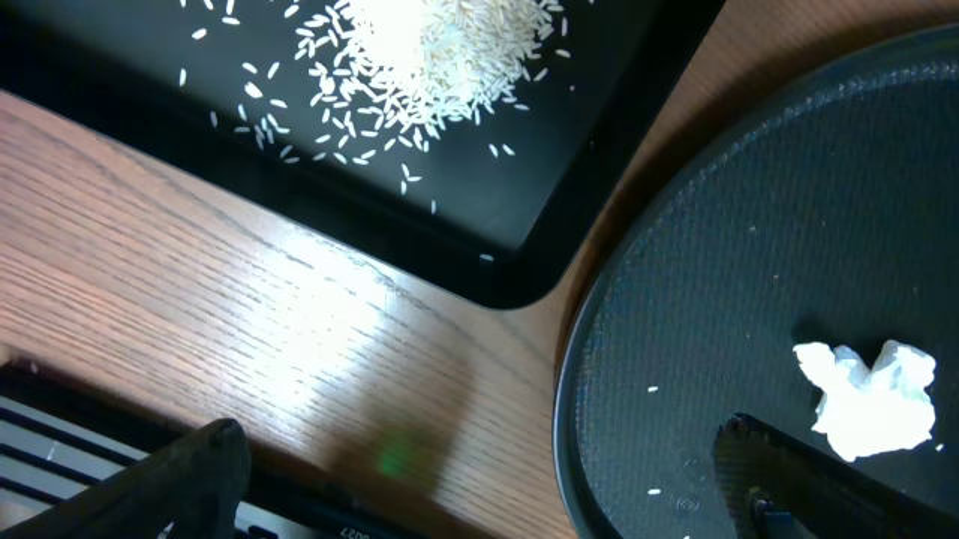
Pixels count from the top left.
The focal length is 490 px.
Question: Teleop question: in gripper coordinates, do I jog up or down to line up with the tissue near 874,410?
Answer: down

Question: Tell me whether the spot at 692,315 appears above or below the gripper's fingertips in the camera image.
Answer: Above

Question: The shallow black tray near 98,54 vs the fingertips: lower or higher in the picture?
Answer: Higher

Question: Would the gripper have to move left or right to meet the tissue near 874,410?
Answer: right

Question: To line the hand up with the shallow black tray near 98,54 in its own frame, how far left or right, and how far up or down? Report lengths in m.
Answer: 0.155 left, 0.065 up

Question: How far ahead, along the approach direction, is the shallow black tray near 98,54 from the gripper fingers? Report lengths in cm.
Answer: 14.2

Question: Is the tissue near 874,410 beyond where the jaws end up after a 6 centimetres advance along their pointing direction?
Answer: Yes

